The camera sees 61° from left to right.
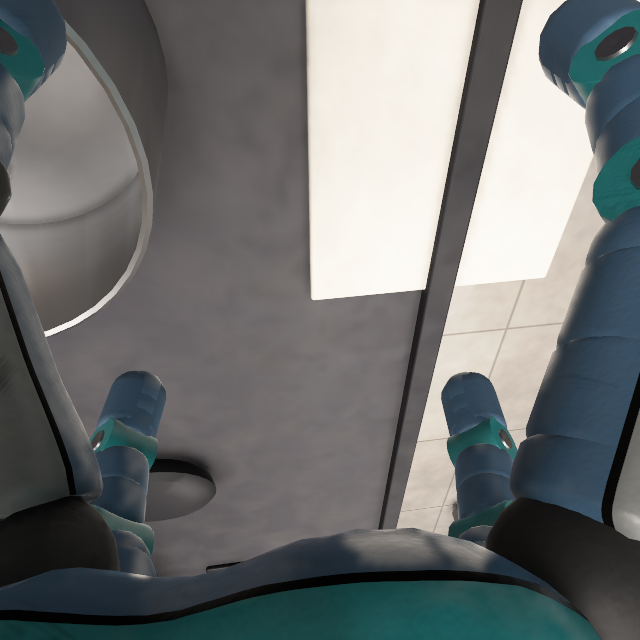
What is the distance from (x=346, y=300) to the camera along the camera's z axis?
403mm

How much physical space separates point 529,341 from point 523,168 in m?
1.49

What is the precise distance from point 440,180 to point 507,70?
0.228 feet

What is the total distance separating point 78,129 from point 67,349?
181 mm

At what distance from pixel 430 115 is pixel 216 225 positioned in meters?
0.14

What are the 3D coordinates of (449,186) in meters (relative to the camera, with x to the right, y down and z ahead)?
(0.079, -0.082, 0.330)

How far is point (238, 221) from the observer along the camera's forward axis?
0.34 m

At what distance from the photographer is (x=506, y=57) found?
27.8 cm

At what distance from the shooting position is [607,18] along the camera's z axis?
0.08 m

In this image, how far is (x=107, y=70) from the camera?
0.18 m

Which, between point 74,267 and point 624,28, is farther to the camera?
point 74,267

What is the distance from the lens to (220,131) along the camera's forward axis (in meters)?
0.30

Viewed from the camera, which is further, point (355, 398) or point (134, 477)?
point (355, 398)

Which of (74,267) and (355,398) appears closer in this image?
(74,267)

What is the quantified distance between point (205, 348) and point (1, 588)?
386mm

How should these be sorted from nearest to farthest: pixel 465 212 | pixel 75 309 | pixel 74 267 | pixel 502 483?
pixel 502 483, pixel 75 309, pixel 74 267, pixel 465 212

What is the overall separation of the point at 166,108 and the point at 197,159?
0.04 metres

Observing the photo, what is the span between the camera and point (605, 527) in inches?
1.74

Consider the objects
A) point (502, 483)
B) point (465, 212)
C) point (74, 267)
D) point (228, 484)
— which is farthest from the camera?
point (228, 484)

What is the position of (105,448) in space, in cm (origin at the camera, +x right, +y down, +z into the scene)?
(-5.3, 3.2, 13.3)

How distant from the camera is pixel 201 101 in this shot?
284mm

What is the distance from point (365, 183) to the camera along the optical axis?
0.33m

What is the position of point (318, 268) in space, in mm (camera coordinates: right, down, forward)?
(-1, -35, 369)
